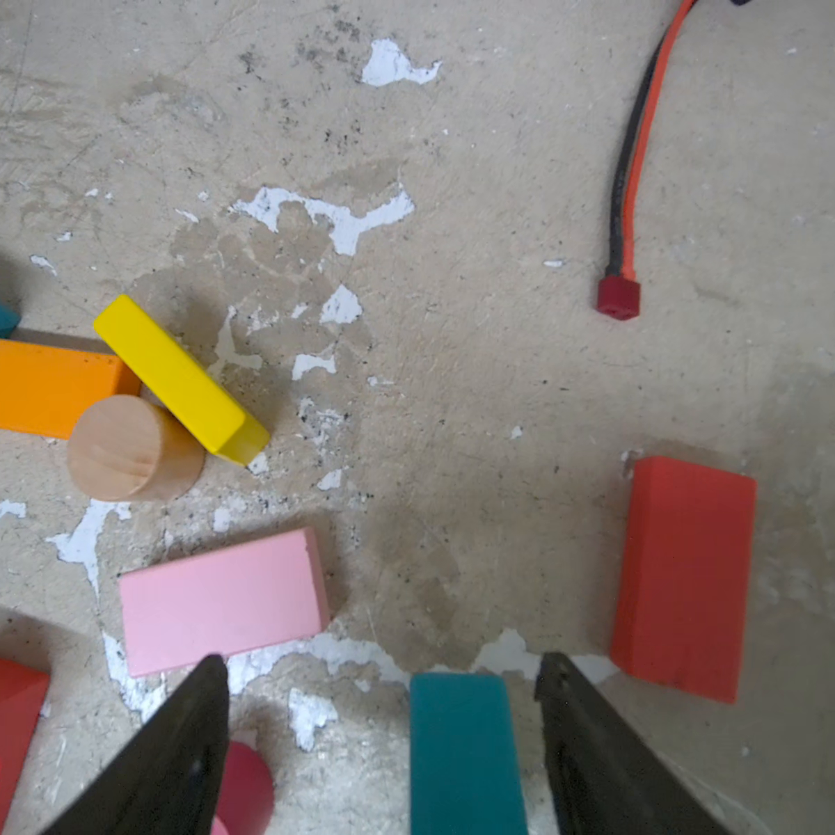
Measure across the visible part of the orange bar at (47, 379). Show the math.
True span ~ 2.8 cm
Endpoints: (39, 434), (52, 347)
Span in pixels = sqrt((52 - 39)**2 + (434 - 347)**2) = 88 px
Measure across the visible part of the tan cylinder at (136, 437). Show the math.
True span ~ 2.9 cm
Endpoints: (136, 396), (136, 499)
Span in pixels = 499 - 396 = 103 px
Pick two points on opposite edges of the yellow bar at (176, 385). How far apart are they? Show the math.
True span ~ 1.5 cm
Endpoints: (161, 402), (198, 364)
Span in pixels = sqrt((198 - 161)**2 + (402 - 364)**2) = 53 px
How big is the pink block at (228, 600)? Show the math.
True span ~ 6.3 cm
Endpoints: (124, 625), (322, 578)
Span in pixels = sqrt((322 - 124)**2 + (625 - 578)**2) = 204 px
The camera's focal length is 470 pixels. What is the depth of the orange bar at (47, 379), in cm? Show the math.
Distance = focal length * true span / span in pixels = 470 * 2.8 / 88 = 15.0 cm
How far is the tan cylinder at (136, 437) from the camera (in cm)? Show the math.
Distance = focal length * true span / span in pixels = 470 * 2.9 / 103 = 13.2 cm
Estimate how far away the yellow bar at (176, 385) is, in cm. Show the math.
Distance = focal length * true span / span in pixels = 470 * 1.5 / 53 = 13.3 cm
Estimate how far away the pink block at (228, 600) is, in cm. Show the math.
Distance = focal length * true span / span in pixels = 470 * 6.3 / 204 = 14.5 cm
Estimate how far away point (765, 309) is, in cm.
16.2
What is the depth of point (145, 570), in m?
0.148
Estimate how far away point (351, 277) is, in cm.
17.4
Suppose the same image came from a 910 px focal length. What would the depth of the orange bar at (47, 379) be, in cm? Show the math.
Distance = focal length * true span / span in pixels = 910 * 2.8 / 88 = 29.0 cm
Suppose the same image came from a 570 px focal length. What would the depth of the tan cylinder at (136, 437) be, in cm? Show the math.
Distance = focal length * true span / span in pixels = 570 * 2.9 / 103 = 16.0 cm
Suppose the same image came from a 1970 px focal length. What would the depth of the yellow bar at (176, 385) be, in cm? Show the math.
Distance = focal length * true span / span in pixels = 1970 * 1.5 / 53 = 55.8 cm
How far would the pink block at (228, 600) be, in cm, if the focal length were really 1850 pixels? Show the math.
Distance = focal length * true span / span in pixels = 1850 * 6.3 / 204 = 57.1 cm
